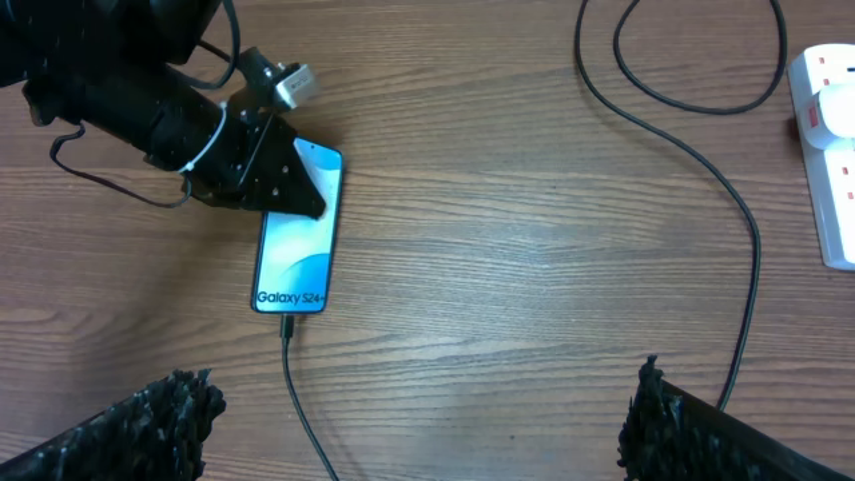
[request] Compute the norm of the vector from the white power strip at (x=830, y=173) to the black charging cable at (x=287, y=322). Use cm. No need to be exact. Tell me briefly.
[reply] Looks like 50 centimetres.
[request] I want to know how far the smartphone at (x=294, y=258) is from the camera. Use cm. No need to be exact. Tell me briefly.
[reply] Close to 40 centimetres.
